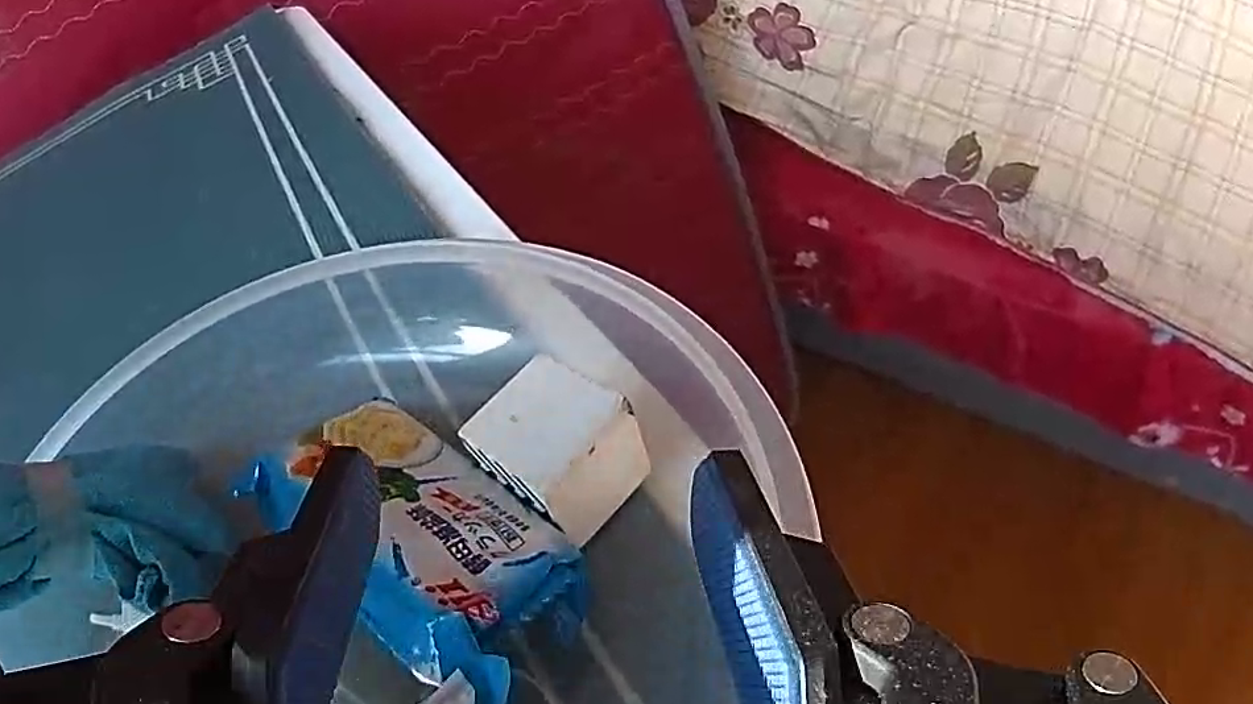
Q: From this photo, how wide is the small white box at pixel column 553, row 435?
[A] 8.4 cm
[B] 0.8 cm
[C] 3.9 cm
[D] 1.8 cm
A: [C] 3.9 cm
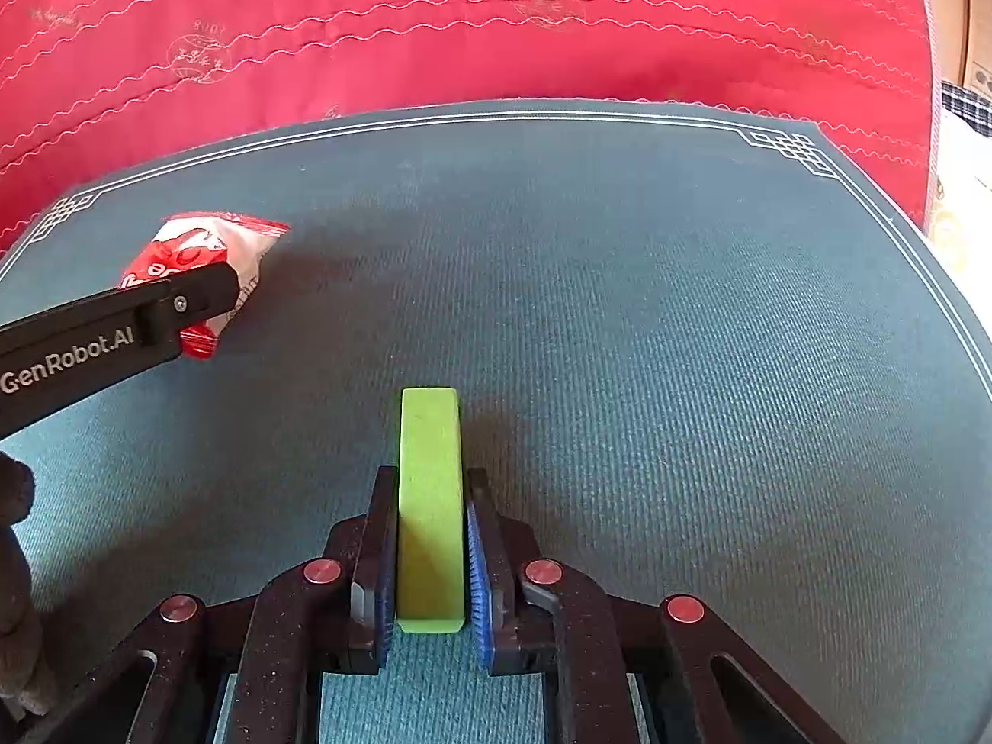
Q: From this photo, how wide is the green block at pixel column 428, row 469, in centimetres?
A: 1.4 cm.
